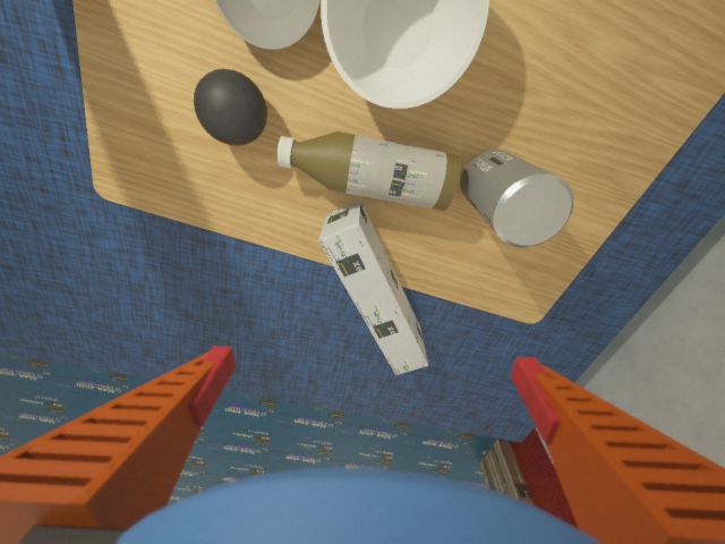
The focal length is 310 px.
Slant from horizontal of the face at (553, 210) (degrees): 0
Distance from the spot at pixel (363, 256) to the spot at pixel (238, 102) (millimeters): 184
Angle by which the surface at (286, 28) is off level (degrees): 43
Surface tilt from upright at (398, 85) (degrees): 35
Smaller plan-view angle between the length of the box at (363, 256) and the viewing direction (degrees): 26
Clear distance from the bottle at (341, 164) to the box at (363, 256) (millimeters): 15
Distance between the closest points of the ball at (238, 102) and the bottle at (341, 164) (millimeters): 18
